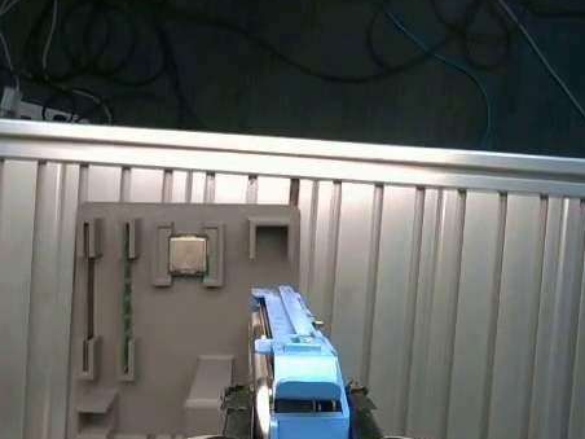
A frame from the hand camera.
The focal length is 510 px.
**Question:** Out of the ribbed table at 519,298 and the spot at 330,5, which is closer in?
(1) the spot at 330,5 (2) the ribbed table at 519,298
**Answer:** 2

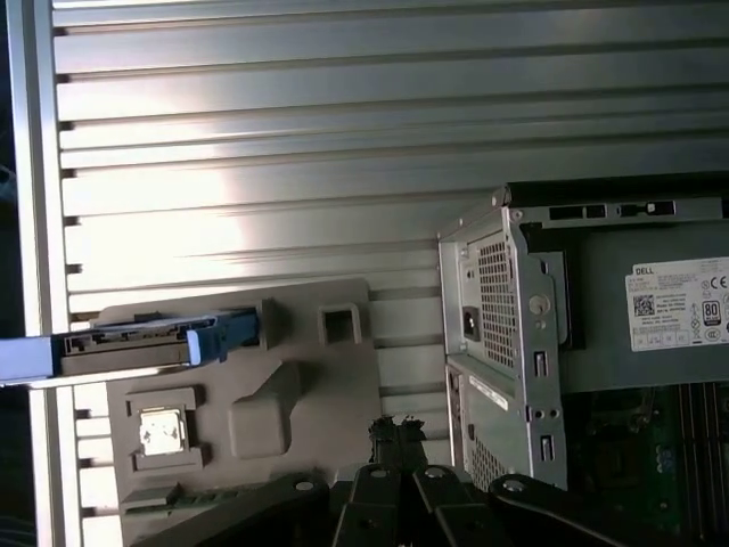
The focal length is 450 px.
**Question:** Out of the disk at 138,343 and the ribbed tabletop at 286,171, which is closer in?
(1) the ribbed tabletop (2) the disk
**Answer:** 2

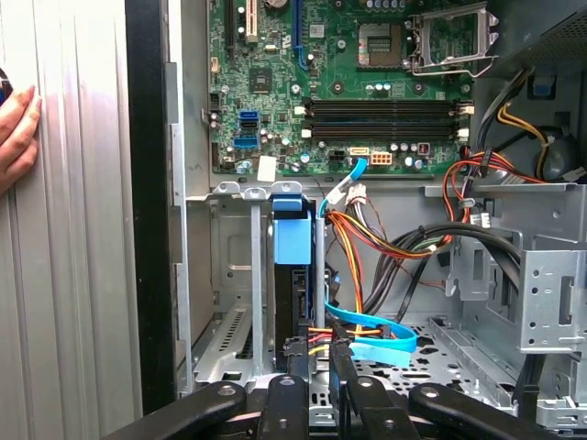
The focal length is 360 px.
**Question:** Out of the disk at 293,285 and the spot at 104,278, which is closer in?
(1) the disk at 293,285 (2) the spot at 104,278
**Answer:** 1

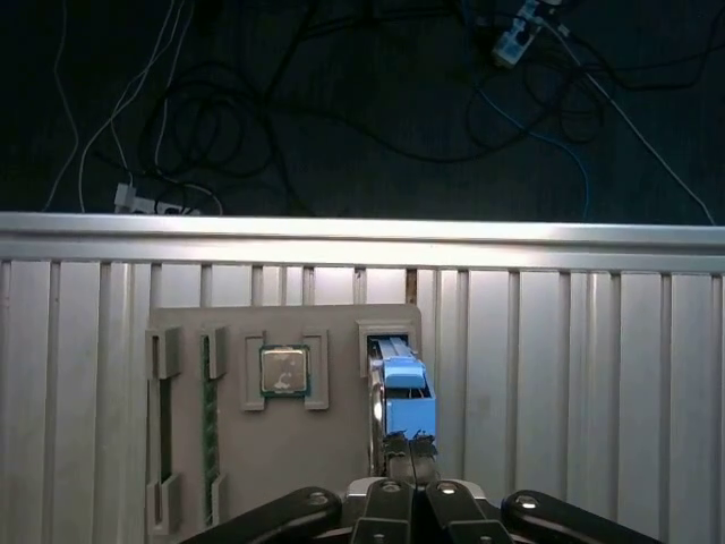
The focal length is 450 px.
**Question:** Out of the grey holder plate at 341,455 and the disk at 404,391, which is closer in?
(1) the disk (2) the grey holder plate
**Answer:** 1

